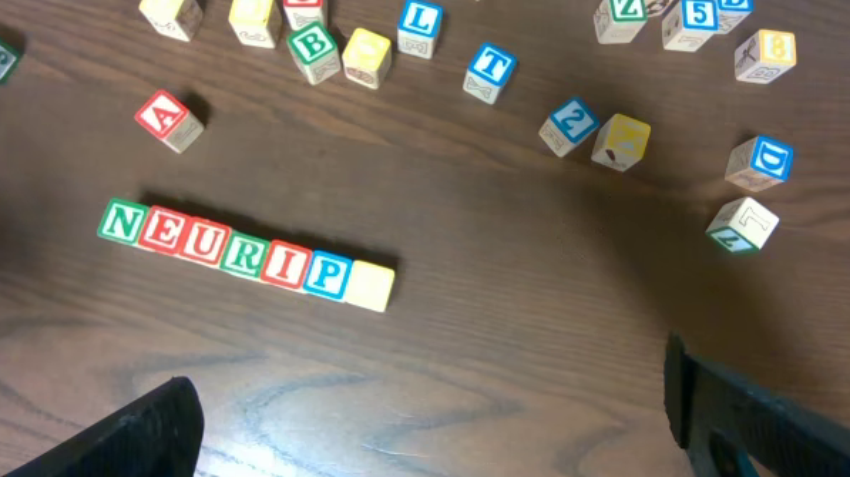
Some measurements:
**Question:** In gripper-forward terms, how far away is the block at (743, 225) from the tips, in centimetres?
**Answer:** approximately 24.9 cm

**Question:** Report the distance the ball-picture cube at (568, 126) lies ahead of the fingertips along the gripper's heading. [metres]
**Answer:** approximately 0.288 m

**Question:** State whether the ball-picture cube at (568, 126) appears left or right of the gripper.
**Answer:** right

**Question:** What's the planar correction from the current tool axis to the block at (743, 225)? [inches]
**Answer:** right 9.4 in, down 2.5 in

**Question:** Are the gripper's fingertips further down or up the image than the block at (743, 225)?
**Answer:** down

